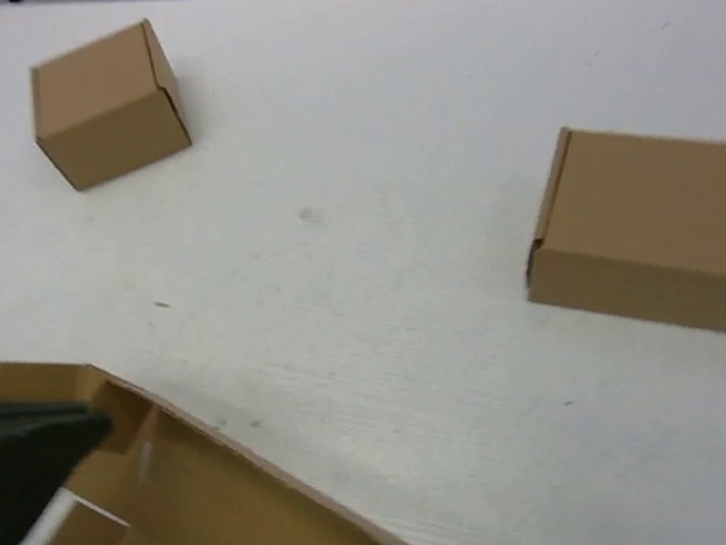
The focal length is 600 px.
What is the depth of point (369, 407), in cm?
35.7
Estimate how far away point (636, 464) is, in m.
0.304
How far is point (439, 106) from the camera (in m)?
0.440
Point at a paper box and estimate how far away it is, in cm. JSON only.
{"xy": [108, 114], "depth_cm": 45.9}
